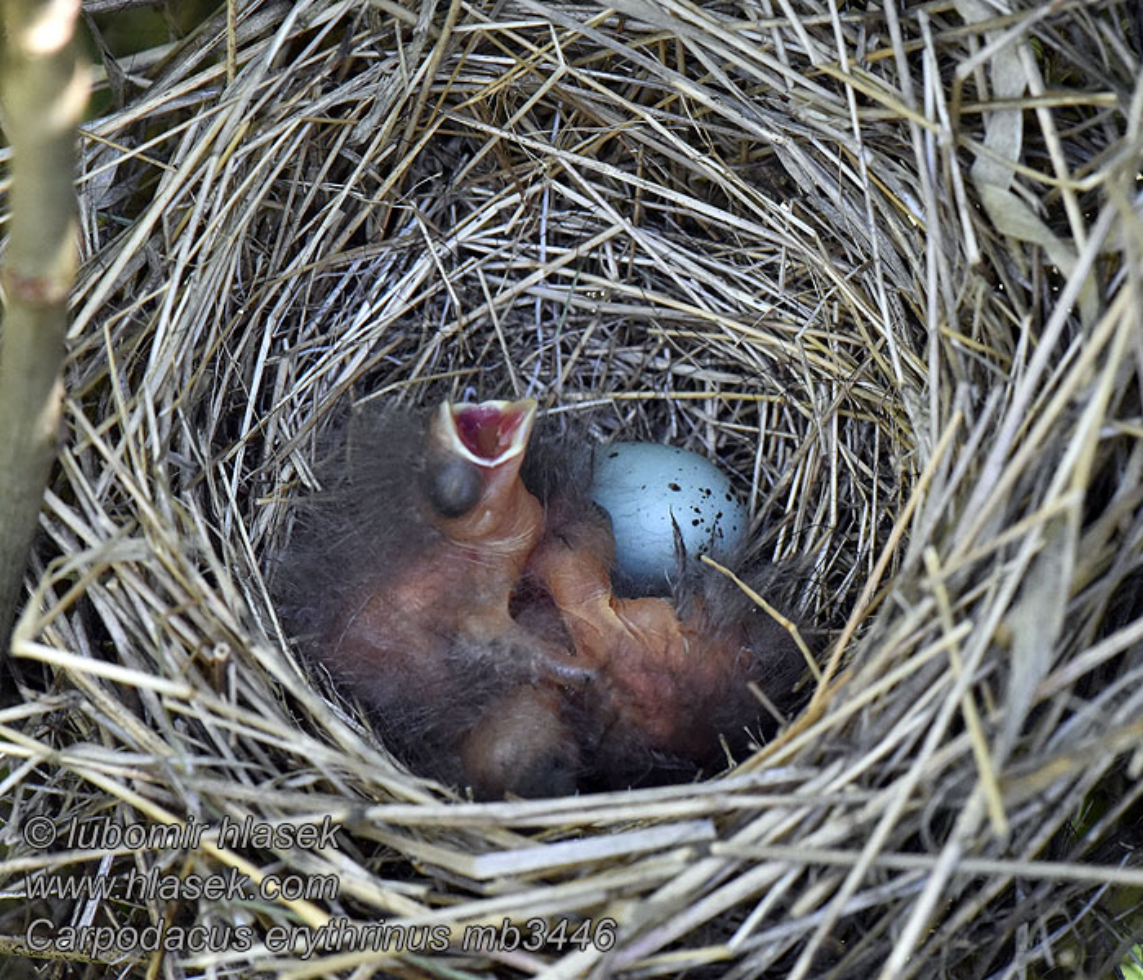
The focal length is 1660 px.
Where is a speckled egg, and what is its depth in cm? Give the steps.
Pixel: (662, 500)
Endpoints: (596, 463), (733, 554)
Span in pixels = √((733 - 596)² + (554 - 463)²) = 164 px
Physical span ≈ 1.7 cm
Depth = focal length · physical span / span in pixels = 1660 · 1.7 / 164 = 17.2 cm
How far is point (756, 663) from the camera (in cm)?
16.6
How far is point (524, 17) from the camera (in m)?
0.170
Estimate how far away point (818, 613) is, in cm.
17.5
